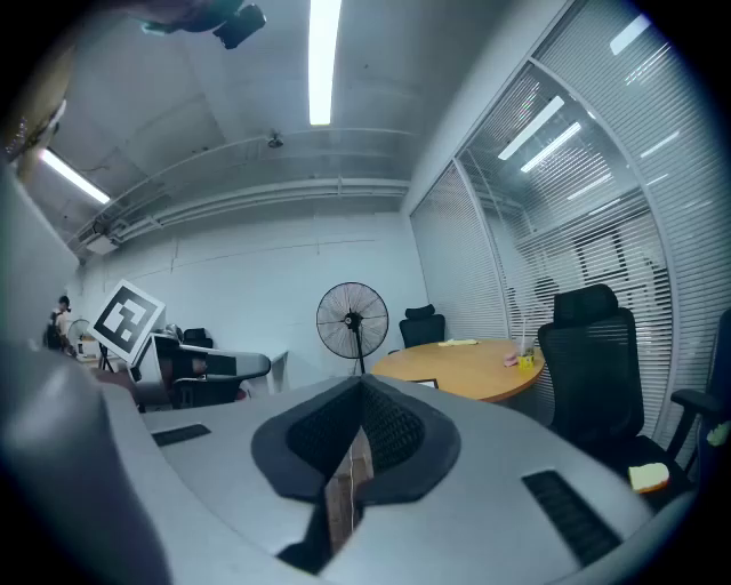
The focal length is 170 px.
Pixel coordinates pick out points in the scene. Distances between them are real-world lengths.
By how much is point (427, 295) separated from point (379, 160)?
2.244 metres

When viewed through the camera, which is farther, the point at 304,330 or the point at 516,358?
the point at 304,330

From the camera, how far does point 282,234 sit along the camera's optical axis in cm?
232.4

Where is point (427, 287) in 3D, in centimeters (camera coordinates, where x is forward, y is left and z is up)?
(219.5, -83.8, 1.4)

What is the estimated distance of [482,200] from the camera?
3.858ft

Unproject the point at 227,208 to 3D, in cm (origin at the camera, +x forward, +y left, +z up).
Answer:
(189.1, 188.2, 110.4)

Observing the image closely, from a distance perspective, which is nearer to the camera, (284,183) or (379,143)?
(284,183)

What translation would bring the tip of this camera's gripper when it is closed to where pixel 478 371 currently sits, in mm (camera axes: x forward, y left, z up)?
(553, -527, -329)

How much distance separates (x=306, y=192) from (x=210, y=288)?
1.939 metres

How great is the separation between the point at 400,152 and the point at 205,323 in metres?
3.854

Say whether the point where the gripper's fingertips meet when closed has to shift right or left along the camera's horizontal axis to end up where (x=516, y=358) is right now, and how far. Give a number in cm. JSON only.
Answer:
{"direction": "right", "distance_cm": 72.8}

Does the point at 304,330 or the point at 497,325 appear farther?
the point at 304,330

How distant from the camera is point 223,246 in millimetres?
2150

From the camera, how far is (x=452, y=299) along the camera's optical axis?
1713 mm

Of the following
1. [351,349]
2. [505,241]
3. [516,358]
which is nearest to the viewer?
[516,358]

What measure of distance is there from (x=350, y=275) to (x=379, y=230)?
0.862m

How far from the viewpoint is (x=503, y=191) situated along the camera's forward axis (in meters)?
0.971

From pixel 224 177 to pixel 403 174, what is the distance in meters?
2.851

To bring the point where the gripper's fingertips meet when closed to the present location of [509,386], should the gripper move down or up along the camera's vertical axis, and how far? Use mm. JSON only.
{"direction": "down", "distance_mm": 300}

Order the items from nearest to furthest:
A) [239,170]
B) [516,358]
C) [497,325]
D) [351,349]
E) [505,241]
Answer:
1. [516,358]
2. [505,241]
3. [497,325]
4. [351,349]
5. [239,170]

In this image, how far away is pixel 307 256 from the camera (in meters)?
2.323

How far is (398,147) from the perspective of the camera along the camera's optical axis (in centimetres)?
223.8

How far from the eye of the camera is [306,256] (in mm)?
2320

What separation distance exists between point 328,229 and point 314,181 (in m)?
0.711

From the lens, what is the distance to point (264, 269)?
7.205ft

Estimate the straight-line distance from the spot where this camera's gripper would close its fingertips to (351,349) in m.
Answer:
1.821

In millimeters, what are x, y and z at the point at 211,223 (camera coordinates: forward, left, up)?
(2181, 2493, 1066)
